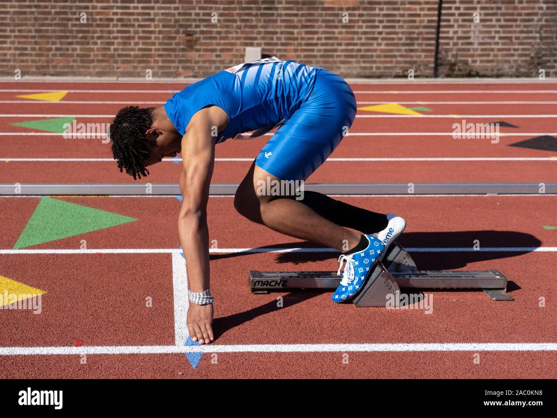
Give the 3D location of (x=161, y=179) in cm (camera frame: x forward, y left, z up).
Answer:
(672, 127, 32)

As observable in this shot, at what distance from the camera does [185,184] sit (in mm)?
3171

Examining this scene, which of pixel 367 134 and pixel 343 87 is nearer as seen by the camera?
pixel 343 87

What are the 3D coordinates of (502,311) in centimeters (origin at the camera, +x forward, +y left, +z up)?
(369, -134, -61)

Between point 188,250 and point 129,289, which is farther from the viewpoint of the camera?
point 129,289

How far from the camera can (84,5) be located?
14.2 meters

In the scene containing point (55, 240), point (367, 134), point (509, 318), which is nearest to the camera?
point (509, 318)

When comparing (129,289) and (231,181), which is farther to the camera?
(231,181)

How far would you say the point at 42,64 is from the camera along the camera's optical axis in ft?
47.9

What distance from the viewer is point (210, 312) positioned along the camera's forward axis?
10.7 feet

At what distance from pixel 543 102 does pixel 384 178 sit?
23.2ft

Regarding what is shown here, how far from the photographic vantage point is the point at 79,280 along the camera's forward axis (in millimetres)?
4059

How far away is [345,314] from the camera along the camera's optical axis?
3.63 metres

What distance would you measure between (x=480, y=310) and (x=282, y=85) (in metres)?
1.77

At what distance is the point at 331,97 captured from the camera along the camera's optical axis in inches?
140

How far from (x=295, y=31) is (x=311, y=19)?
1.55ft

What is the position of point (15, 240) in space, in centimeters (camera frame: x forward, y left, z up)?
(476, 201, -24)

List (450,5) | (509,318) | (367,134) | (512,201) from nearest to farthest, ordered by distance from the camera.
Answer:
1. (509,318)
2. (512,201)
3. (367,134)
4. (450,5)

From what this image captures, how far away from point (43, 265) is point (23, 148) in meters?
4.36

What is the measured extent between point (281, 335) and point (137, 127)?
1.36 meters

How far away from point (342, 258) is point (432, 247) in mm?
1349

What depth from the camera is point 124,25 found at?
14.4 metres

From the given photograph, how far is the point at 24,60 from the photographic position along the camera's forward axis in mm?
14535
